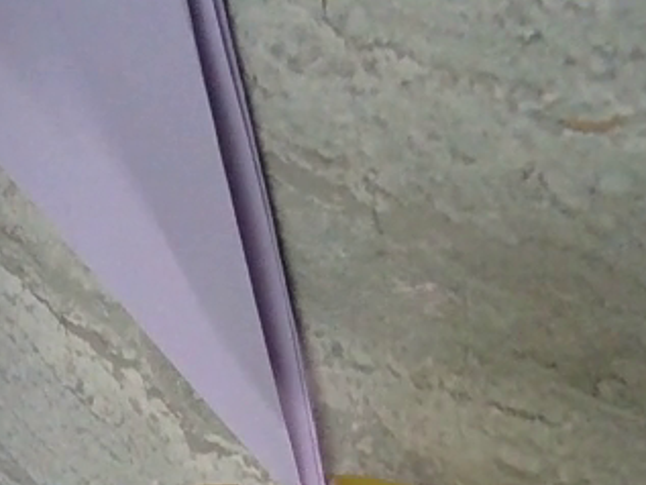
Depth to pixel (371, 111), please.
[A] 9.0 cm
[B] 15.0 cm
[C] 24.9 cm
A
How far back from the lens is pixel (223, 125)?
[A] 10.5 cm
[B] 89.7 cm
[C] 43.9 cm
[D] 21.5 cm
A
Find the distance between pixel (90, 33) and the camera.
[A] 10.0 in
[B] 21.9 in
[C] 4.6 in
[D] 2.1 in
C
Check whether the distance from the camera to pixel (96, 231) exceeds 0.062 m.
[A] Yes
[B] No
A
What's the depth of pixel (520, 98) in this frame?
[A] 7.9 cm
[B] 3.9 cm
A
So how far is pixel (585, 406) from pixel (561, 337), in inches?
0.3 in
